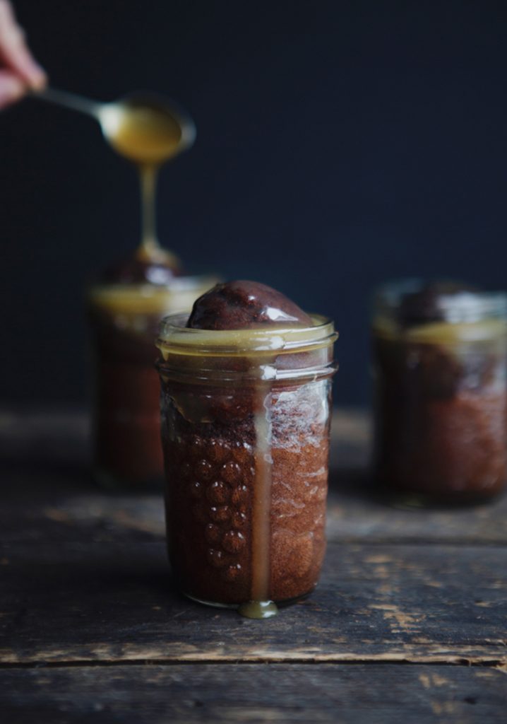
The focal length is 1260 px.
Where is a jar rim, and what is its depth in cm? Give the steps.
Pixel: (242, 338)
Opposite edges: (155, 341), (336, 336)
Apparent size = √((336 - 155)² + (341 - 336)²) = 181 px
Real size ≈ 6.6 cm
Distance from the camera = focal length · real size / apparent size = 1260 · 6.6 / 181 = 45.9 cm
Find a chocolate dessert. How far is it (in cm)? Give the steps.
Pixel: (247, 447)
Opposite edges: (244, 281), (247, 614)
Apparent size = √((247 - 244)² + (614 - 281)²) = 333 px
Real size ≈ 12.3 cm
Distance from the camera = focal length · real size / apparent size = 1260 · 12.3 / 333 = 46.5 cm
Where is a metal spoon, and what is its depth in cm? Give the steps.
Pixel: (135, 124)
Opposite edges: (33, 93), (192, 143)
Apparent size = √((192 - 33)² + (143 - 93)²) = 167 px
Real size ≈ 9.3 cm
Distance from the camera = focal length · real size / apparent size = 1260 · 9.3 / 167 = 70.2 cm
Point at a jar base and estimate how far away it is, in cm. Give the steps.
Pixel: (238, 605)
Opposite edges: (184, 595), (311, 592)
Apparent size = √((311 - 184)² + (595 - 592)²) = 127 px
Real size ≈ 4.8 cm
Distance from the camera = focal length · real size / apparent size = 1260 · 4.8 / 127 = 47.6 cm
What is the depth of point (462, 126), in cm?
81.6
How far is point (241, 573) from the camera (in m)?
0.464
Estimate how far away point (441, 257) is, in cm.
83.8
